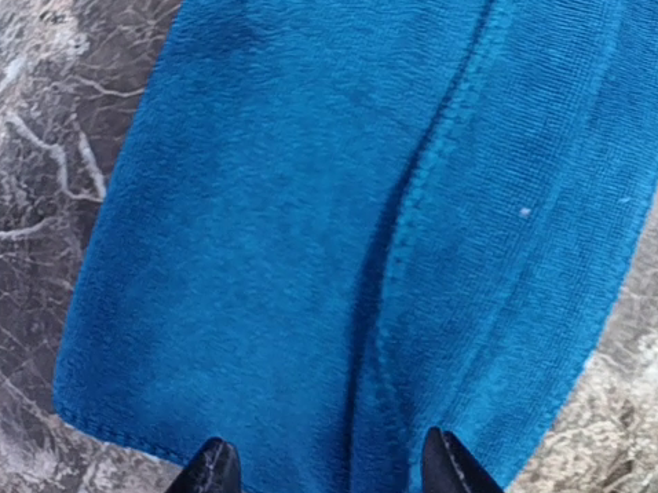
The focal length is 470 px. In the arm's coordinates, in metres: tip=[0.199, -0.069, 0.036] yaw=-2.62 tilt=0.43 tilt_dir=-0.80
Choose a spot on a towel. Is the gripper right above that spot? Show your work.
Towel: pixel (366, 232)
Spot straight below the gripper: (341, 411)
Offset right in the picture ~ 0.007 m
Offset up in the picture ~ 0.047 m
Picture right, in the arm's axes = (cos(yaw), sin(yaw)) = (cos(-2.62), sin(-2.62)) = (-0.867, -0.498)
Picture up, in the arm's axes = (-sin(yaw), cos(yaw)) = (0.498, -0.867)
Move = offset right * picture right + offset up * picture up = 0.007 * (-0.867, -0.498) + 0.047 * (0.498, -0.867) = (0.017, -0.044) m
New position = tip + move = (0.199, -0.069) + (0.017, -0.044) = (0.216, -0.113) m
Distance to move = sqrt(0.017**2 + (-0.044)**2) = 0.047 m
Lined up (within 0.02 m)? 0.047 >= 0.02, so no
